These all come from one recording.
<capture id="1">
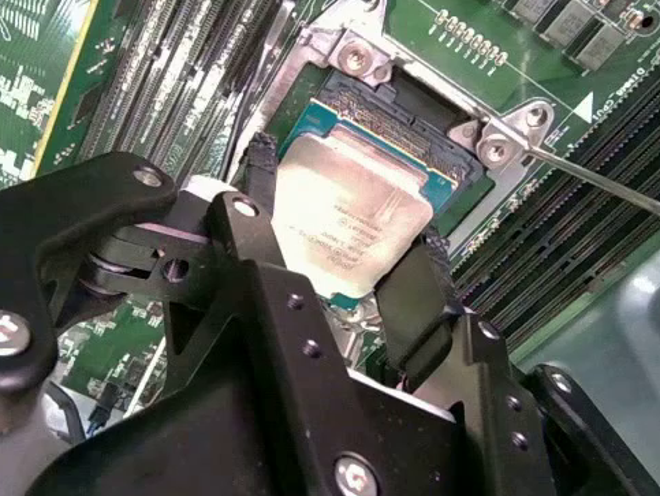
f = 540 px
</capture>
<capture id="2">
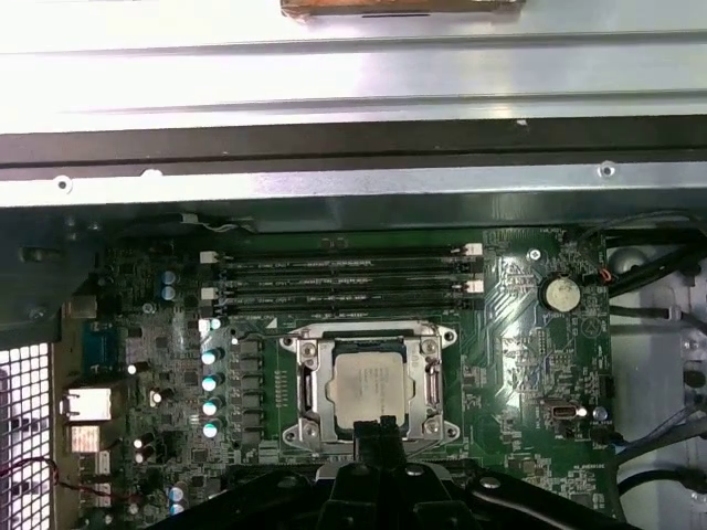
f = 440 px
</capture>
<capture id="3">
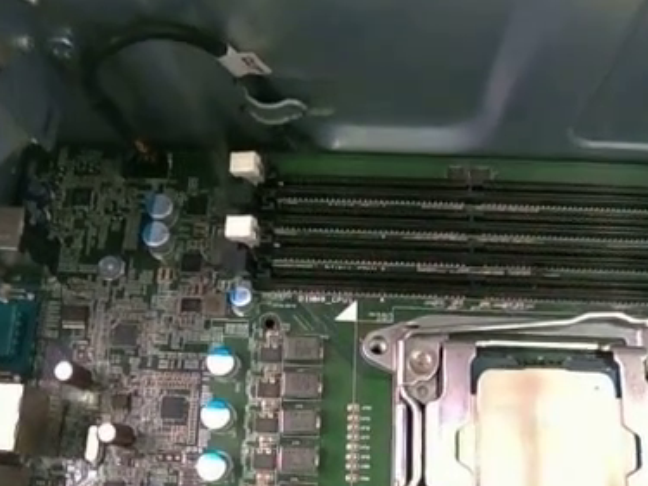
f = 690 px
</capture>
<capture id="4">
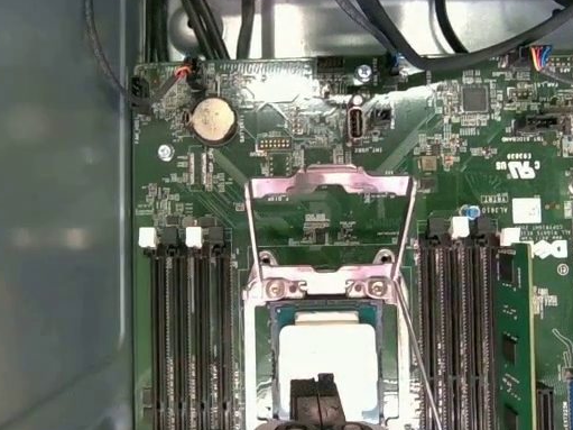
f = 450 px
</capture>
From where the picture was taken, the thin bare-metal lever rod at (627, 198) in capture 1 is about 11.7 centimeters away.
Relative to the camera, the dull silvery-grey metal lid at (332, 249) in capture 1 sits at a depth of 15.3 centimeters.
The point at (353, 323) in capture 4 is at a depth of 19.8 centimeters.
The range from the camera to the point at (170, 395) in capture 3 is 19.5 centimeters.
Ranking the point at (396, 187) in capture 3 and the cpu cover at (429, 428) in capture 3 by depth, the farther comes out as the point at (396, 187) in capture 3.
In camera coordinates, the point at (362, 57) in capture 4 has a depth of 21.1 centimeters.
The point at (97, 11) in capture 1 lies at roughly 11.0 centimeters from the camera.
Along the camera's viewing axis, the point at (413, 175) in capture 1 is 14.7 centimeters out.
